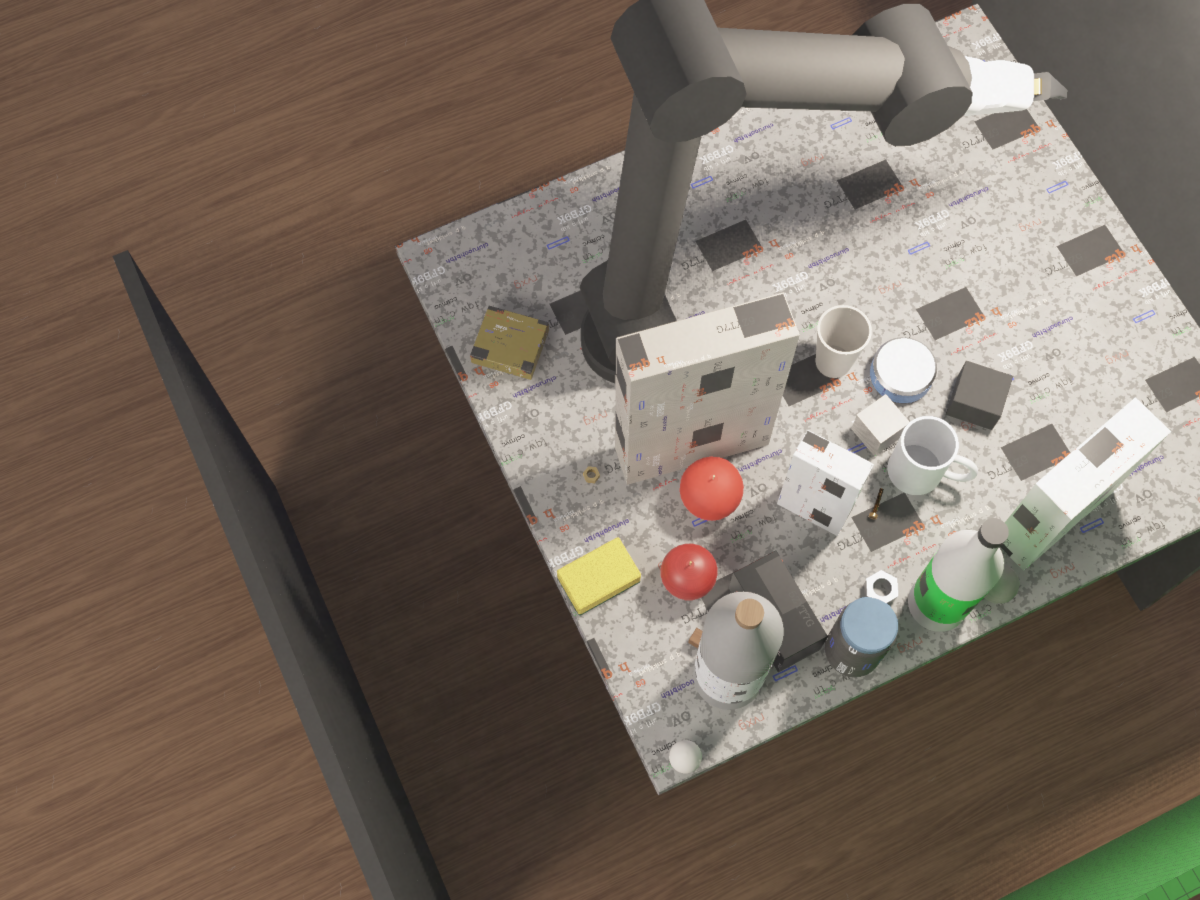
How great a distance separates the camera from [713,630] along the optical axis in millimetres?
1646

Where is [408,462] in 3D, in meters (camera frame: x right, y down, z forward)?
(-0.343, 0.022, 2.682)

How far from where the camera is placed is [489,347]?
2012 millimetres

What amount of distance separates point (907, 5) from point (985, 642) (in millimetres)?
1313

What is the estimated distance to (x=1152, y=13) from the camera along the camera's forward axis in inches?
72.96

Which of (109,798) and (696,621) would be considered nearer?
(696,621)

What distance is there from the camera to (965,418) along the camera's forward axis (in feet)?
6.532

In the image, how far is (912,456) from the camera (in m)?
1.978

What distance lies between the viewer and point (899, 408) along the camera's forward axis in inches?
79.01

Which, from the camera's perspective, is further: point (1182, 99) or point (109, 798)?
point (109, 798)

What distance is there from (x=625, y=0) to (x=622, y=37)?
1653 millimetres

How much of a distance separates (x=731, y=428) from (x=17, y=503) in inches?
56.32

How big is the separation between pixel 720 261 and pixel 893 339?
0.265 meters

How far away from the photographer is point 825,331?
6.533 ft

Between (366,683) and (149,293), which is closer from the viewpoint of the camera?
(149,293)

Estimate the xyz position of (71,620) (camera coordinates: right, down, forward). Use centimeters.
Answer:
(-91.1, 29.4, 258.2)

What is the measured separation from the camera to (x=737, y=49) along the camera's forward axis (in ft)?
4.793
